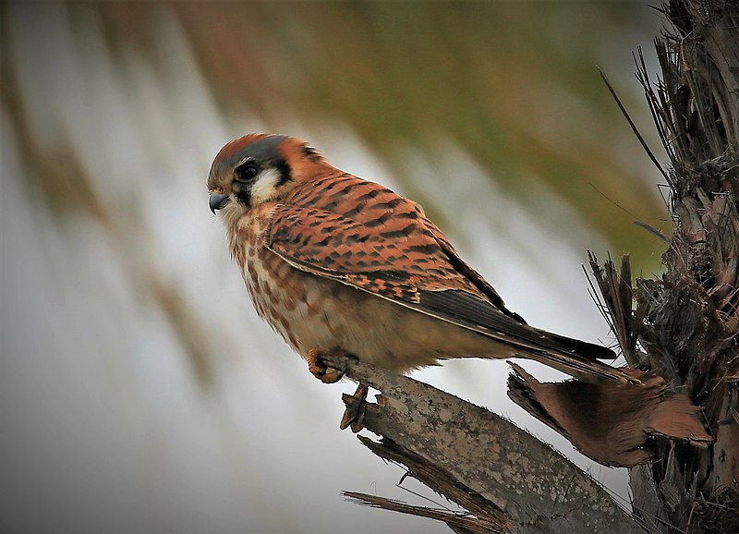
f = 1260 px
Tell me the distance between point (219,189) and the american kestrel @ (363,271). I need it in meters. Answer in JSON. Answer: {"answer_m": 0.118}
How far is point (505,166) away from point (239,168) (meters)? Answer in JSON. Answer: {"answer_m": 0.173}
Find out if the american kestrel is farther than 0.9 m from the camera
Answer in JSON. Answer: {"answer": false}
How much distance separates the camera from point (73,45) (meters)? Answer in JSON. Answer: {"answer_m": 0.798}
